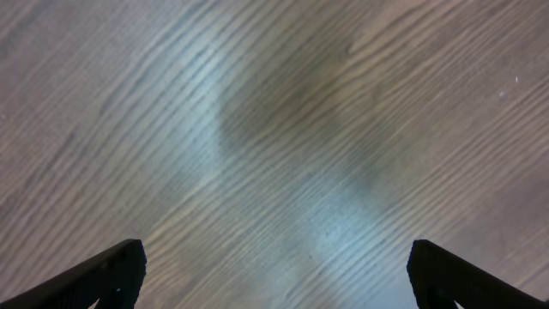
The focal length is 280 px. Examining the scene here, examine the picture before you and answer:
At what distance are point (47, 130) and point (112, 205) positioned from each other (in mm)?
92

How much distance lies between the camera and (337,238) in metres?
0.313

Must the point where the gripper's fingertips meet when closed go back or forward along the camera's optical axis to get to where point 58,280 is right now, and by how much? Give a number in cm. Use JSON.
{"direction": "back", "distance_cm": 3.0}

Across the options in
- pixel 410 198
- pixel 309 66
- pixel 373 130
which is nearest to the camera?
pixel 309 66

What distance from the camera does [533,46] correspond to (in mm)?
273

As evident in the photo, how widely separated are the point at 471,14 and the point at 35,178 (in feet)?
1.466

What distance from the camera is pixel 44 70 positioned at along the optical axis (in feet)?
0.801

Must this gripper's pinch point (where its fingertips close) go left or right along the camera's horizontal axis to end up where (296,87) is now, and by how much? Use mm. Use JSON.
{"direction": "right", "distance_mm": 23}

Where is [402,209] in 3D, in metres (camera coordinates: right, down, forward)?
(0.146, 0.063, 0.310)

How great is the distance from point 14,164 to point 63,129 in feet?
0.199

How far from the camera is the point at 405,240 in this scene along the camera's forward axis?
32.1 cm

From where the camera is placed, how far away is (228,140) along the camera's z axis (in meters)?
0.274

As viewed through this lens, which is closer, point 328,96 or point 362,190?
point 328,96

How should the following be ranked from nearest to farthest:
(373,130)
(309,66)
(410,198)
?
(309,66), (373,130), (410,198)

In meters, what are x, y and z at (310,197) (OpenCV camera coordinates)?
(0.041, 0.047, 0.297)

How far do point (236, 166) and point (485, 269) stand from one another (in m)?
0.332

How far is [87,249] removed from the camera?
0.292 meters

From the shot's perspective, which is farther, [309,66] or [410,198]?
[410,198]

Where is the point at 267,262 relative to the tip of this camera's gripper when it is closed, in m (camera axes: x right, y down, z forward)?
(-0.005, 0.088, 0.219)

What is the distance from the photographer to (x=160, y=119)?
263 millimetres

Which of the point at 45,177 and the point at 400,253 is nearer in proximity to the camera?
the point at 45,177

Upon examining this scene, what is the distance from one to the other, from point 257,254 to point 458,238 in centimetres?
23.7

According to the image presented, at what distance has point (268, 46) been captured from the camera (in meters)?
0.254

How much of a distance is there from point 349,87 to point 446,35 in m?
0.104

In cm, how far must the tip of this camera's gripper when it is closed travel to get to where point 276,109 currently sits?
19.1

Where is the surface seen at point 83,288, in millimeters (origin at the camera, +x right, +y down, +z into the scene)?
(-46, 33, 67)

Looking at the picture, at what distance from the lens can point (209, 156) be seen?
277mm
